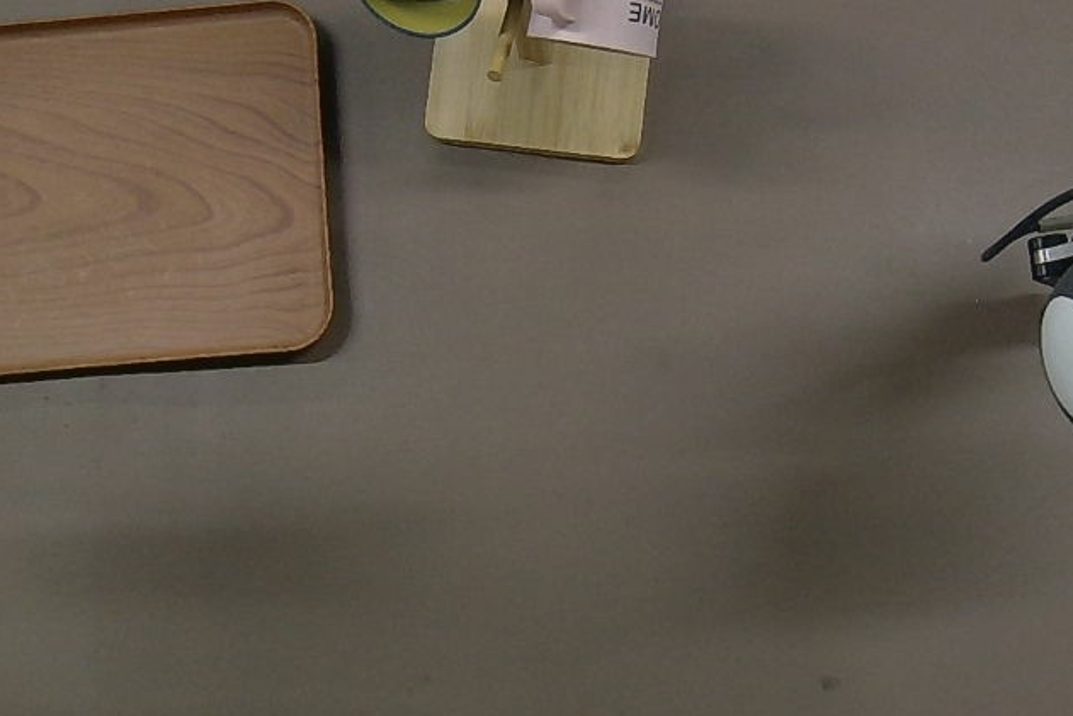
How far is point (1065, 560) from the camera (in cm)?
84.5
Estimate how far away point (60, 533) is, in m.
0.84
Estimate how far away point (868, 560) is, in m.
0.85
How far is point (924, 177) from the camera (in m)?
0.87
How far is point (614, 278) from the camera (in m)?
0.86
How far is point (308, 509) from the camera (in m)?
0.85
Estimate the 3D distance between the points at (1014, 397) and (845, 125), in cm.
23.9
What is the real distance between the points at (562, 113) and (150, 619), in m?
0.48
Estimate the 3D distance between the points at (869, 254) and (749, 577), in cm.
25.8
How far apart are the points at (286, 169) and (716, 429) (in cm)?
37.2
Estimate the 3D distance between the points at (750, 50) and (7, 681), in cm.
71.4
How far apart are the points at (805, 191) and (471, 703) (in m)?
0.45
